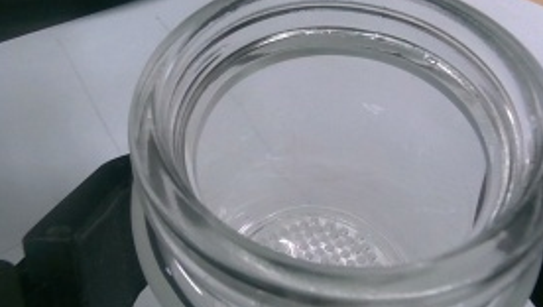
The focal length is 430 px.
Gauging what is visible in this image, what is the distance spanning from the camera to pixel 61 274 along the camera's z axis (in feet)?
0.22

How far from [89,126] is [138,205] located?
28.3 cm

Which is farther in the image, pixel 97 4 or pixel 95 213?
pixel 97 4

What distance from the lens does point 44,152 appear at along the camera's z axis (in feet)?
1.06

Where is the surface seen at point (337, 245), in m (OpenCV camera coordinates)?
(0.023, 0.032, 0.151)

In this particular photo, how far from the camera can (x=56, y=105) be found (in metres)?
0.36

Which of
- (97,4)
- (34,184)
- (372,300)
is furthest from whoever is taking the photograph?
(97,4)

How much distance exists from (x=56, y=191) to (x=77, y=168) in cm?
2.2

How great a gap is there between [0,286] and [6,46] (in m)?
0.45

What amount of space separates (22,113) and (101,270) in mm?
338

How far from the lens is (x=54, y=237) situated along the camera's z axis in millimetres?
64

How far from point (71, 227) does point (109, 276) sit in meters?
0.01

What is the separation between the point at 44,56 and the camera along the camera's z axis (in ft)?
1.34

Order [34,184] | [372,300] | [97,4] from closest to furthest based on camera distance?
1. [372,300]
2. [34,184]
3. [97,4]

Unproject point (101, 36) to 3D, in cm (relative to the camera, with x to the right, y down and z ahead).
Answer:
(-16.7, -11.5, 42.5)

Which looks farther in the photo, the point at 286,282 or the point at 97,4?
the point at 97,4

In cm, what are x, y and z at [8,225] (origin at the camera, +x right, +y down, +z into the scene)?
(-16.9, 4.6, 28.0)

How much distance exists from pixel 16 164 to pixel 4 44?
181 millimetres

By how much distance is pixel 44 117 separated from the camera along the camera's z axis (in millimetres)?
350

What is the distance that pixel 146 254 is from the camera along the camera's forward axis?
0.08 meters

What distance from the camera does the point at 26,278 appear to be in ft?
0.22

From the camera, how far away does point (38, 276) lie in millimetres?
66

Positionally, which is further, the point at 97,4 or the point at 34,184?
the point at 97,4
